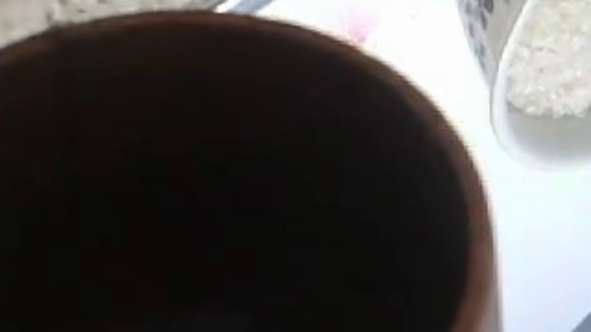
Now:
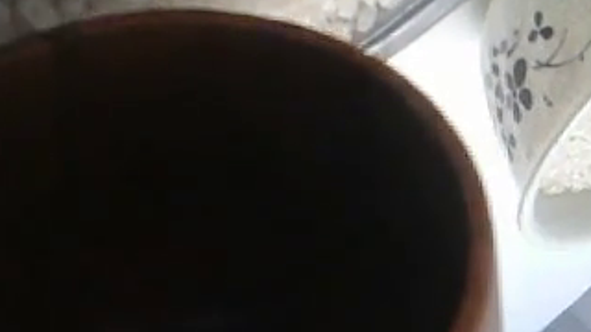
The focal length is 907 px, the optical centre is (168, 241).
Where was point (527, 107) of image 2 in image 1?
[490, 12]
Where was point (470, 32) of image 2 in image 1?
out of view
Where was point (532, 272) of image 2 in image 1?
[554, 255]
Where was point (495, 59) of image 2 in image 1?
out of view
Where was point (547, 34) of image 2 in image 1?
out of view
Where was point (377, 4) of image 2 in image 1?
out of view
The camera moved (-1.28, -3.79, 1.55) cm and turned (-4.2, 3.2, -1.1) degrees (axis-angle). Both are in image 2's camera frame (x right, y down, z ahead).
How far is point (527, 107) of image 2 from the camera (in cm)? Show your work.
Match in image 1: (490, 12)
Lens distortion: small
With the camera's turn undone = (490, 12) rotated by (4.2, -3.2, 1.1) degrees = (445, -49)
Shift in y = -49 - 107 = -156 px
Pixels from centre = -49 - 241 = -290 px
Depth = (focal length * move down - pixels from centre * move ahead) / shift = (907 * (-3.79) - (-290) * 1.55) / (-156) = (-3437.53 - (-449.5)) / (-156) = -2988.03 / (-156) = 19.2 cm
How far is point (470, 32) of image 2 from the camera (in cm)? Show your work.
Match in image 1: out of view, so can't triangulate
Depth: about 23.8 cm
